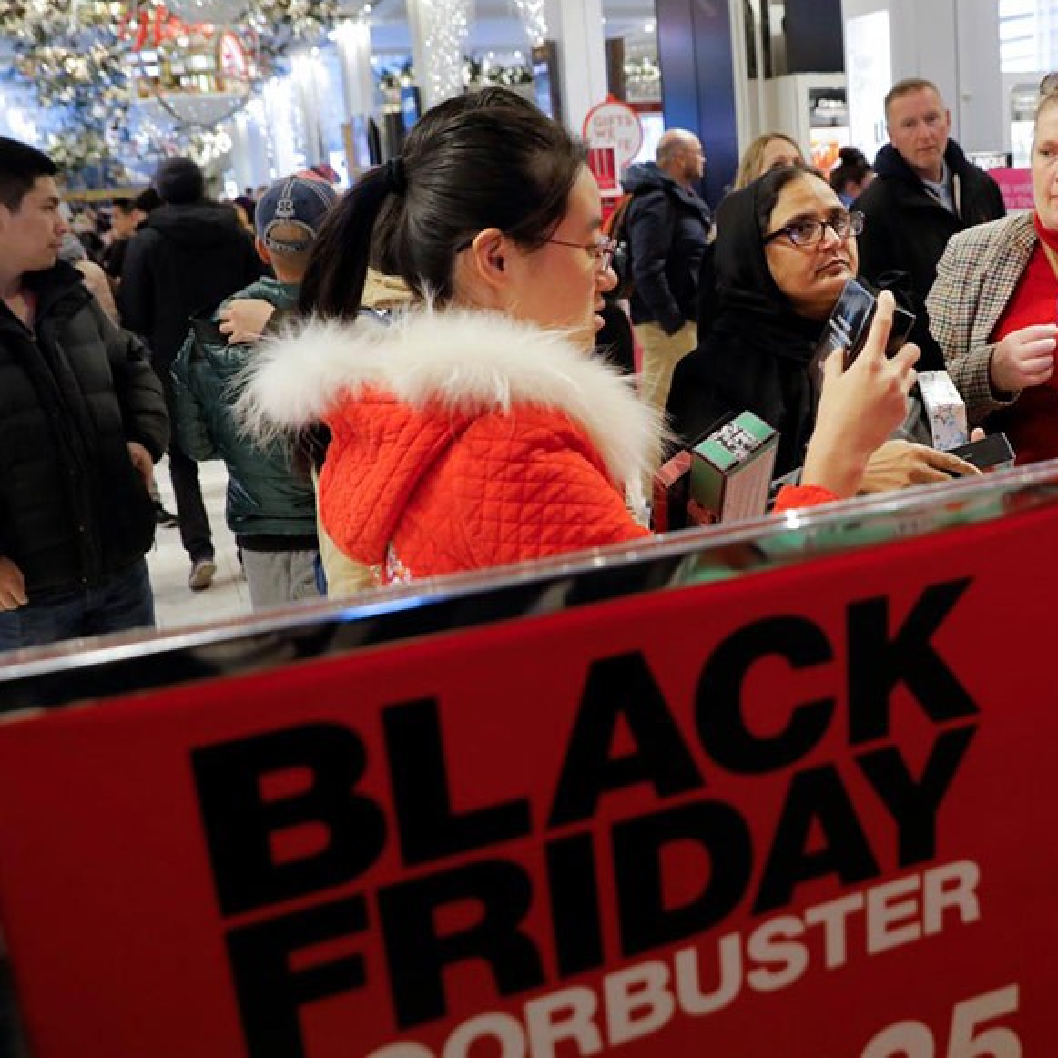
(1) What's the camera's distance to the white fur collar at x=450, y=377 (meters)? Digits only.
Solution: 1.8
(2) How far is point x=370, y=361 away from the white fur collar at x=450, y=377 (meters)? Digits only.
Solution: 0.1
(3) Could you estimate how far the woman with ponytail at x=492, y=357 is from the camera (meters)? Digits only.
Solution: 1.8
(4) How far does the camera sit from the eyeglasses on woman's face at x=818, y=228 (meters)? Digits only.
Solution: 2.8
